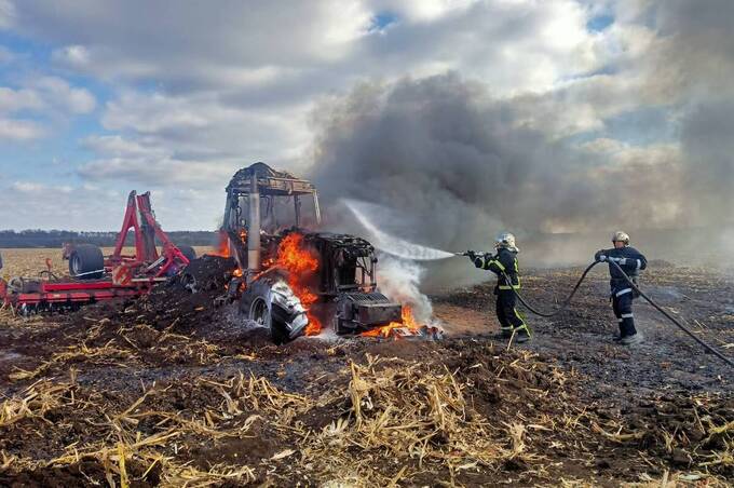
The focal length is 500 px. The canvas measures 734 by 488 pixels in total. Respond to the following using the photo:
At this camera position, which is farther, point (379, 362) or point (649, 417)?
point (379, 362)

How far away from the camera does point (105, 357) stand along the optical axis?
7891 millimetres

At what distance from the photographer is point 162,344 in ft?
29.1

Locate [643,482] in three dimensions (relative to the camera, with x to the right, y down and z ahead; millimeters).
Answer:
(2199, 1891, 3982)

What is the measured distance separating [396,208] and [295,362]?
38.4ft

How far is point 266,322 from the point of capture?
9.29 metres

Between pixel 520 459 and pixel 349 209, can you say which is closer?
pixel 520 459

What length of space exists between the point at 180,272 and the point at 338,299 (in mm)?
5830

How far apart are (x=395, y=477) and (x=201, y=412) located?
7.55ft

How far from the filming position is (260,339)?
28.7 ft

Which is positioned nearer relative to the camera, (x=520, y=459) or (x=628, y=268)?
(x=520, y=459)

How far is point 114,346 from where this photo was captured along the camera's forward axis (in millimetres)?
8633

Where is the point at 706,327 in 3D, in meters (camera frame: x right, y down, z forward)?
(7.27, 1.79, 10.73)

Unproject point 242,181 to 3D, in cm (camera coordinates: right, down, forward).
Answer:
(-283, -141, 1139)

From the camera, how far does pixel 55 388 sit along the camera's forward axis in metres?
5.56

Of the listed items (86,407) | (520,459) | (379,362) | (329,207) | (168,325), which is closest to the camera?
(520,459)

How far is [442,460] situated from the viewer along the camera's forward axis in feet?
14.4

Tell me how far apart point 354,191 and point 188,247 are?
663 cm

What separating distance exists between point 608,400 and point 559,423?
3.96 feet

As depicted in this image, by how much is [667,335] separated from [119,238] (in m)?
15.7

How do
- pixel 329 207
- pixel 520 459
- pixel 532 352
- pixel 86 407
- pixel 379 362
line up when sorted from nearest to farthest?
pixel 520 459
pixel 86 407
pixel 379 362
pixel 532 352
pixel 329 207

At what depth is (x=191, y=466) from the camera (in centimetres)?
407

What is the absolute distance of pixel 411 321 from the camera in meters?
10.3
